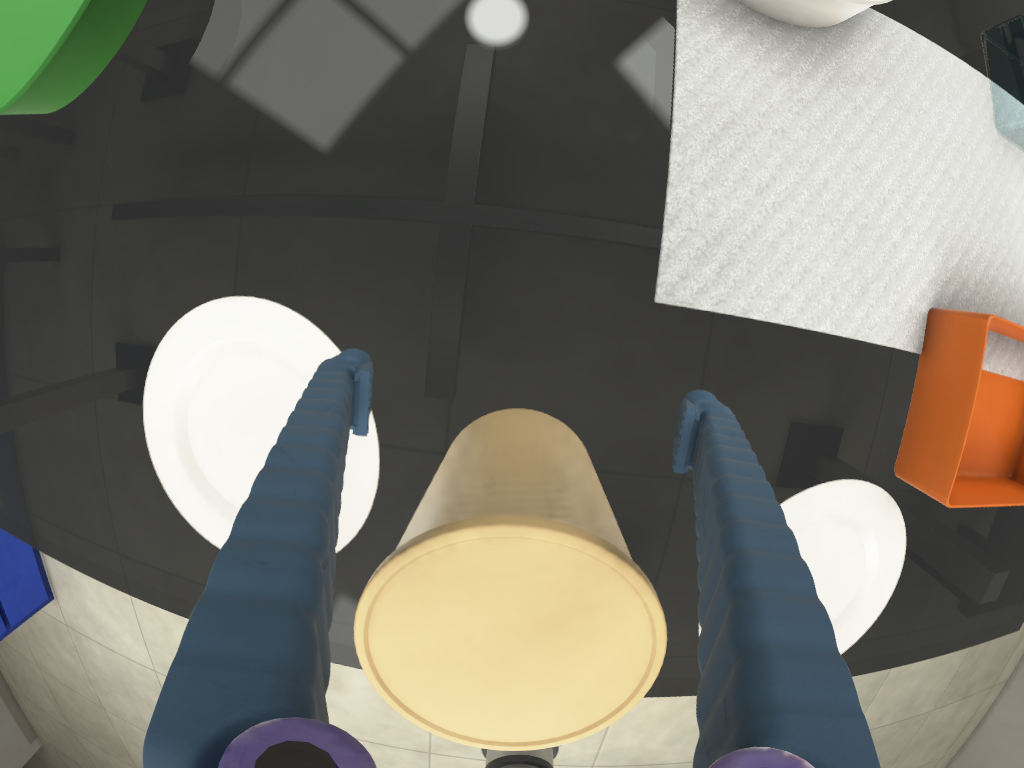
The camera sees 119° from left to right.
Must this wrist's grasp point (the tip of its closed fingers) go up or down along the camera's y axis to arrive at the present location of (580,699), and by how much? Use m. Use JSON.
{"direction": "down", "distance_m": 0.139}

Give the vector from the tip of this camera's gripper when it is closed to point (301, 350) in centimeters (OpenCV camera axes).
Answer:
(-18.2, -4.1, 7.8)

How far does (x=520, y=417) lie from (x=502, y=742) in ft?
0.748

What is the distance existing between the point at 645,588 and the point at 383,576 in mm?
109

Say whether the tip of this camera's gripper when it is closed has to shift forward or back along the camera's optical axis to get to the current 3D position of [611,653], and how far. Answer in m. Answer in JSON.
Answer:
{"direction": "back", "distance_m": 0.105}

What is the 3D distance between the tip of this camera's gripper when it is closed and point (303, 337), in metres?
0.201

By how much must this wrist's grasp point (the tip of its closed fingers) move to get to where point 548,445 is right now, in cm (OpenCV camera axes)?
(1.5, 2.5, 0.9)

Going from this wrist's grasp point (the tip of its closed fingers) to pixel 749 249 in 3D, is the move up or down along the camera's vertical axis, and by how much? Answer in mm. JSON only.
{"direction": "up", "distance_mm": 125}

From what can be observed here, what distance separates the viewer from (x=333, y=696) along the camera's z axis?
1.380 metres

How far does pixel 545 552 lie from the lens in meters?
0.188

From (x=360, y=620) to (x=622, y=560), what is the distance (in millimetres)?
118

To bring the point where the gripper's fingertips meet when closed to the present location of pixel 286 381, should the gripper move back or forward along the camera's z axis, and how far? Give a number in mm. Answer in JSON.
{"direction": "forward", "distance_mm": 95}

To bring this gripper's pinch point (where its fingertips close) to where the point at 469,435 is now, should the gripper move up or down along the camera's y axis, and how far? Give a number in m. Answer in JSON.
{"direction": "down", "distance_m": 0.024}

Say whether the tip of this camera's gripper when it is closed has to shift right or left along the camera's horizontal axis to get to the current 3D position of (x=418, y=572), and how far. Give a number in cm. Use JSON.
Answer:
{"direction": "left", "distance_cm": 4.7}

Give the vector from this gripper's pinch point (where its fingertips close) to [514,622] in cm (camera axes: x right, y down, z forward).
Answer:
(-0.7, 8.9, -10.8)

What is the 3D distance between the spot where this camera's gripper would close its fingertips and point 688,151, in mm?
248

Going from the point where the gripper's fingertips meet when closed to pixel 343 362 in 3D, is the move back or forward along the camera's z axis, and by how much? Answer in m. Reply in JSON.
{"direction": "back", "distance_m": 0.028}

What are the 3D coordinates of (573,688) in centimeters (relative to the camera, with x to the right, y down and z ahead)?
(2.9, 14.5, 20.3)

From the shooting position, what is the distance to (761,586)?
0.092 m

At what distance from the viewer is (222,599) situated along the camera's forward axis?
0.224 ft
